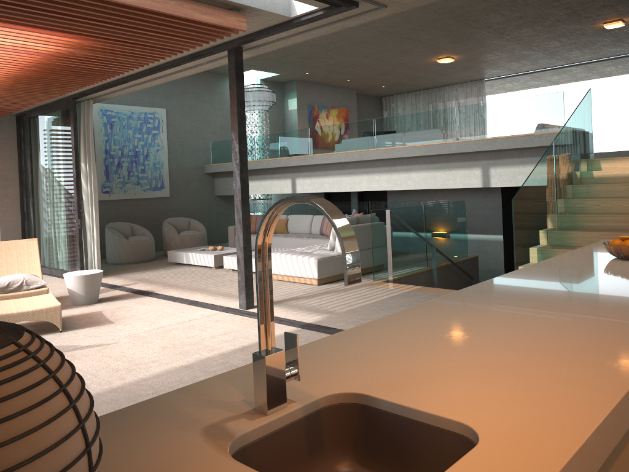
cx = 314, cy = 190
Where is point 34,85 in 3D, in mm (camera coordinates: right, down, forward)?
(-3515, -1311, 6804)

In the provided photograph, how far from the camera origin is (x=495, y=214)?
1035 centimetres

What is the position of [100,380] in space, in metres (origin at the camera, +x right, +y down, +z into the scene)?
(-1.59, 1.41, 4.04)

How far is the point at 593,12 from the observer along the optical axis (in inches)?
393

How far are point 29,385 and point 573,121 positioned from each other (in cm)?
778

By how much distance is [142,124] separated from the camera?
479 inches

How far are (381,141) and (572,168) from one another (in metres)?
3.57

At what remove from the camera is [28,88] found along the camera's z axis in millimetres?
6958

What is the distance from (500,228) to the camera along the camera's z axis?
1030 cm

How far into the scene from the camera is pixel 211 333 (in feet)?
17.1

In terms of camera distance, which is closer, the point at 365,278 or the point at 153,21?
the point at 153,21

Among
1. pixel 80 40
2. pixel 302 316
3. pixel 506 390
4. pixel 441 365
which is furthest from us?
pixel 302 316

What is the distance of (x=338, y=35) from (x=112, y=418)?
33.8ft

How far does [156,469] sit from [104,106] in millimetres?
11665

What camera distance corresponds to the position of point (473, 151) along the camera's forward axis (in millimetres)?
8506

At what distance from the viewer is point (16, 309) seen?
213 inches

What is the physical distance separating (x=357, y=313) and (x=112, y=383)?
2567 mm

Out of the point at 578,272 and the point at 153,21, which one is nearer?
the point at 578,272

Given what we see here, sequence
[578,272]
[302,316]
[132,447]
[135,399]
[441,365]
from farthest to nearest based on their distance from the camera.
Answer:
1. [302,316]
2. [135,399]
3. [578,272]
4. [441,365]
5. [132,447]

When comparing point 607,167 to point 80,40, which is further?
point 607,167

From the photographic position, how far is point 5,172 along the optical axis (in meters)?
10.1

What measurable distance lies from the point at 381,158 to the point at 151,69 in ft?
14.5

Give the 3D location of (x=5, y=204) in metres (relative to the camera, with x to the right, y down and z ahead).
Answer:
(-5.77, 0.27, 10.12)
